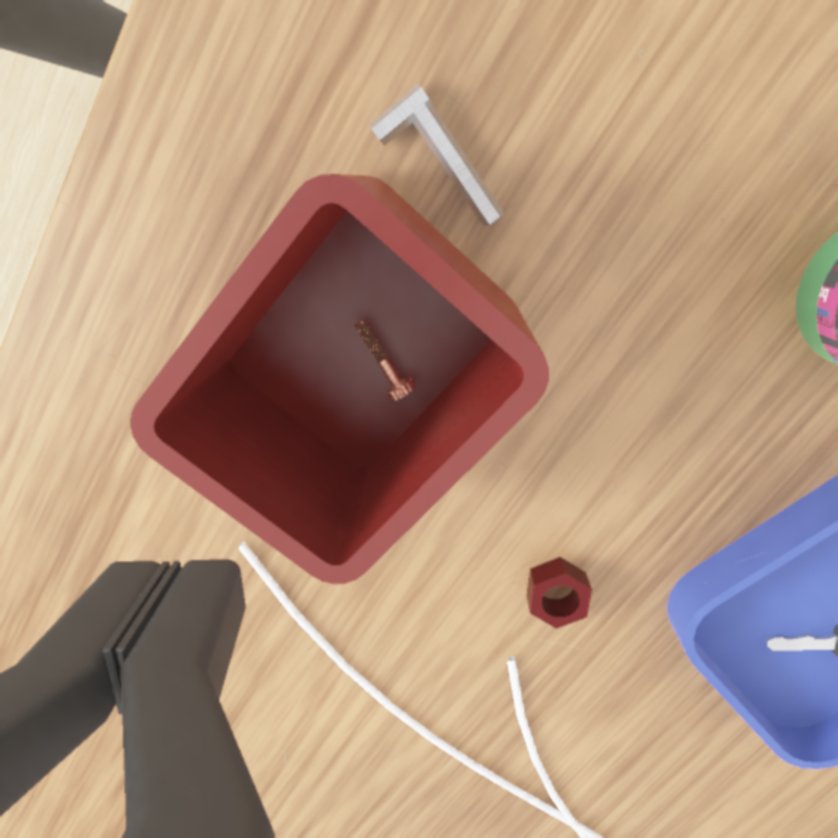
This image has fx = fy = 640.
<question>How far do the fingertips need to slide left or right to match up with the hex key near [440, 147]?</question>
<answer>4.8 cm right.</answer>
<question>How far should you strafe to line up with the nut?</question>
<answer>10.6 cm right.</answer>
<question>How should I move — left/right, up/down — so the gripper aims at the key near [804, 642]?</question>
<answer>21.7 cm right; 13.4 cm down.</answer>
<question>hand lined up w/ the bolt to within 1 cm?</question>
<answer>No.</answer>
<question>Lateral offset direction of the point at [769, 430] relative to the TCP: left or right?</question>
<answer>Right.</answer>
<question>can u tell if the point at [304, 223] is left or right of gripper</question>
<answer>Right.</answer>
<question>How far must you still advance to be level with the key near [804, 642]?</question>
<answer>14.7 cm.</answer>
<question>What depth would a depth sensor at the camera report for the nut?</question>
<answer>29.1 cm.</answer>
